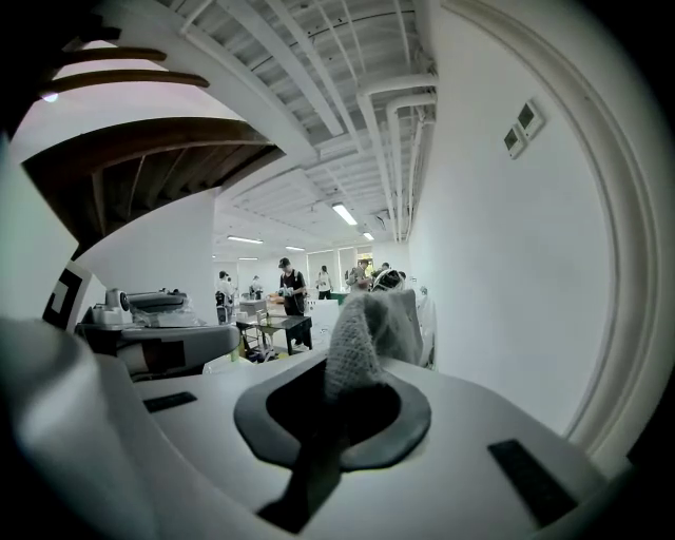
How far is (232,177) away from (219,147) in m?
0.899

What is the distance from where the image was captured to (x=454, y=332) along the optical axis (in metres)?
1.135

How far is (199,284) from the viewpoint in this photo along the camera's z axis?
1649 mm

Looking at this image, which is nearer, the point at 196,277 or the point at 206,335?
the point at 206,335

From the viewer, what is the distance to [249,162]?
156.1cm

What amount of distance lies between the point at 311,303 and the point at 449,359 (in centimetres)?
380.4

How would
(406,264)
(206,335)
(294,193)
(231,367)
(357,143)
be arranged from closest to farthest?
(206,335) < (231,367) < (357,143) < (294,193) < (406,264)

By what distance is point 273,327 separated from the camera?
1.740m

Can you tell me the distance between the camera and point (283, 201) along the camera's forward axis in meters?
2.784

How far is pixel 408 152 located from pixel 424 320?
214.2cm

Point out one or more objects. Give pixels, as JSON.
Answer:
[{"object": "grey knitted dust bag", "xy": [364, 338]}]

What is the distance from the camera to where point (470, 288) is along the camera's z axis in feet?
2.734

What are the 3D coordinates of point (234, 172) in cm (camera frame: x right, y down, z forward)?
(-132.3, -129.1, 165.5)

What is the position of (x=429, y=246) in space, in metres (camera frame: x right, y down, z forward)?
(1.263, -0.357, 1.991)

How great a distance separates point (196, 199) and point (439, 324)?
3389 mm

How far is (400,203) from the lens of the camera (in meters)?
2.372

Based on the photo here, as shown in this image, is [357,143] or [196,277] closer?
[357,143]

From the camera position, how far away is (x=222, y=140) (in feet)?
2.356
